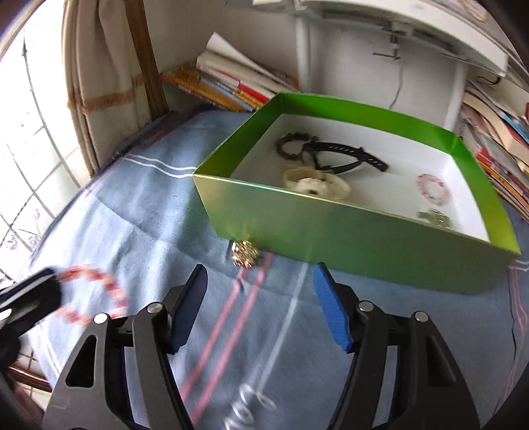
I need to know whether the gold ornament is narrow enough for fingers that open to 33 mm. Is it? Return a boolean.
True
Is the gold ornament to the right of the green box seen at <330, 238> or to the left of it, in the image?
Left
